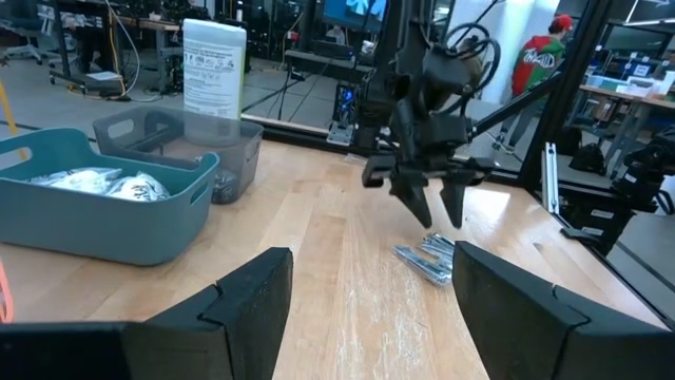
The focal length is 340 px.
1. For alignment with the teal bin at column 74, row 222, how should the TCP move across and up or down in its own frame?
9.5 inches left; 2.7 inches down
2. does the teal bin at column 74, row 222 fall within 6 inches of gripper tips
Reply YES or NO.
NO
